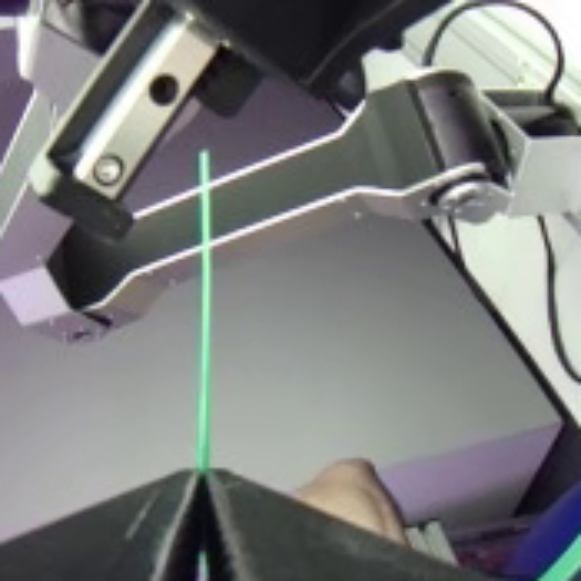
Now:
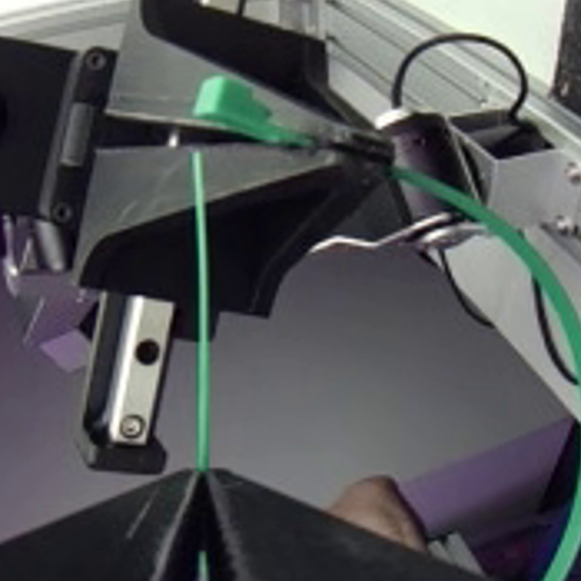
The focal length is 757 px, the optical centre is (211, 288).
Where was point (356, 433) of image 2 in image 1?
[343, 411]
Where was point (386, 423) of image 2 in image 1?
[374, 405]
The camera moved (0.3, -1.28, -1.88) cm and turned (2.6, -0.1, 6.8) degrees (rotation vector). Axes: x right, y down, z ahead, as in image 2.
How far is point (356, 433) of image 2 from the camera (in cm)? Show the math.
Match in image 1: (343, 411)
Lens distortion: small
With the camera's turn undone = (343, 411) rotated by (-2.6, 0.1, -6.8) degrees = (361, 430)
Shift in x = 361 - 356 = 5 px, too small to triangulate
Estimated depth ≈ 150.3 cm
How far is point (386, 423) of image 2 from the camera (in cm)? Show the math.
Match in image 1: (374, 405)
Lens distortion: too large to triangulate
Estimated depth ≈ 151.9 cm
